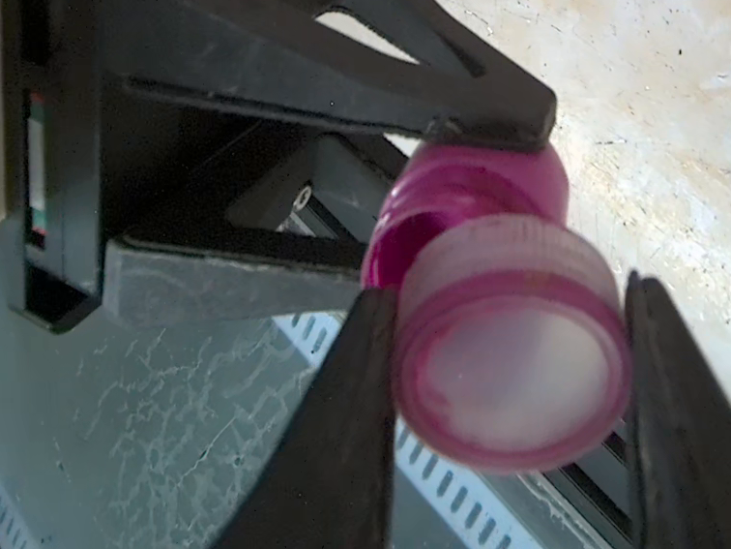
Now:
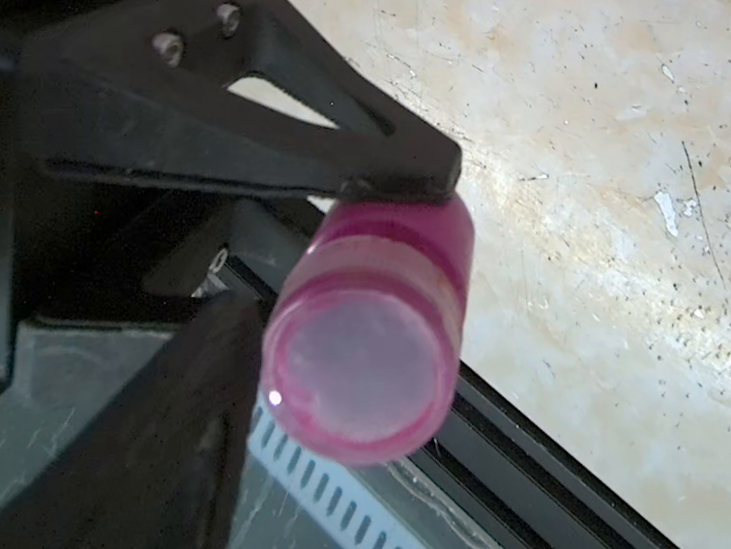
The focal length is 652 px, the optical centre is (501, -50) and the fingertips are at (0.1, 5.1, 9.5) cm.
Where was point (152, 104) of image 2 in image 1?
[234, 27]
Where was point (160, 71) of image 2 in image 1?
out of view
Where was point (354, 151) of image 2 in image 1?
[441, 91]
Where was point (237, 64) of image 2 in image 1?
out of view
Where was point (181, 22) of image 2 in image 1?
out of view
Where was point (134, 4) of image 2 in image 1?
out of view
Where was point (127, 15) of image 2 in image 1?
out of view
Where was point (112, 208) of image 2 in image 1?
[198, 136]
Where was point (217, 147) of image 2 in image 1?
[299, 76]
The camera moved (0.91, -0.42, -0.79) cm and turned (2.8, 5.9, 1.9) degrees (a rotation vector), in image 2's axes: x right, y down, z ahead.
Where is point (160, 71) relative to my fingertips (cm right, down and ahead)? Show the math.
Same point in image 1: out of view, so can't triangulate
Depth ~ 12.4 cm
Right of the camera ~ -6.5 cm
Down from the camera ~ 2.1 cm
Offset = (right, down, depth) - fingertips = (-6.5, 2.1, 12.4) - (0.1, 5.1, 9.5) = (-6.6, -3.0, 2.9) cm
Between the fingers? no
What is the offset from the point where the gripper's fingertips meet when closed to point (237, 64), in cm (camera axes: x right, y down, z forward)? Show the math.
Same point in image 1: out of view, so can't triangulate
Depth ~ 15.7 cm
Right of the camera ~ -6.4 cm
Down from the camera ~ 2.6 cm
Offset = (right, down, depth) - fingertips = (-6.4, 2.6, 15.7) - (0.1, 5.1, 9.5) = (-6.5, -2.5, 6.2) cm
Between the fingers? no
